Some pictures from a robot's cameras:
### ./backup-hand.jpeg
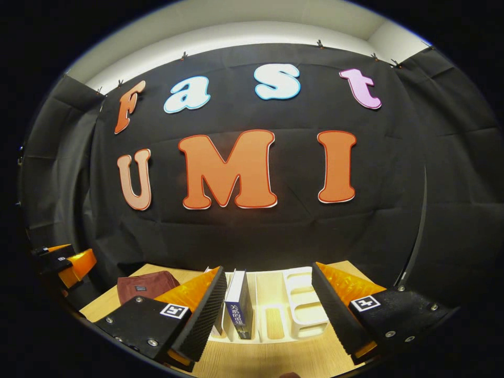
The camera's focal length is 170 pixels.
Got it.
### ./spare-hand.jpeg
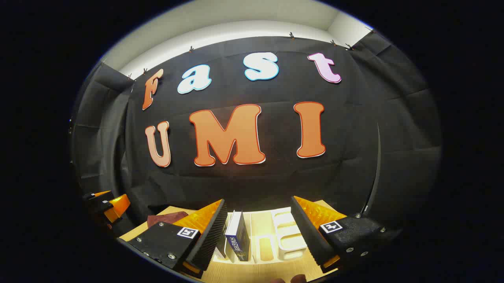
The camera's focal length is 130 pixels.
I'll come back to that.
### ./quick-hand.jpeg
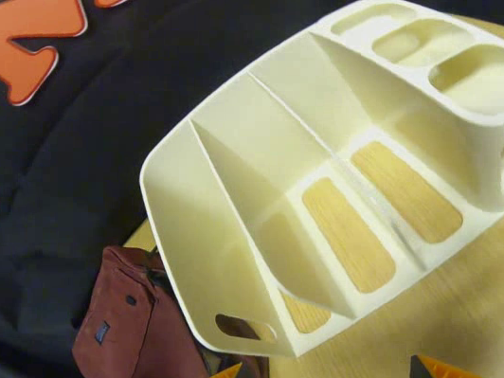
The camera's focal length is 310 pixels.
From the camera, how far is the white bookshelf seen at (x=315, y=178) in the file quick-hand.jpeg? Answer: 38.4 cm
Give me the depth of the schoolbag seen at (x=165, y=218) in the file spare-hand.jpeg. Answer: 42.3 cm
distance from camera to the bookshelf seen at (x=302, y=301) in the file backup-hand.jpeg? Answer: 32.1 cm
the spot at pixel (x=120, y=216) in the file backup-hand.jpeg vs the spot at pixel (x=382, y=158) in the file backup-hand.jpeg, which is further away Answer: the spot at pixel (x=120, y=216) in the file backup-hand.jpeg
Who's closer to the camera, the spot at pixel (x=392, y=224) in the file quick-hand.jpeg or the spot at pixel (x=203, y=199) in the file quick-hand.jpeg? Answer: the spot at pixel (x=392, y=224) in the file quick-hand.jpeg
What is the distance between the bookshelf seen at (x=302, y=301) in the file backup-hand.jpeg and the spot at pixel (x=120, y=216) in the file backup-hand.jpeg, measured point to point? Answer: 93.7 cm
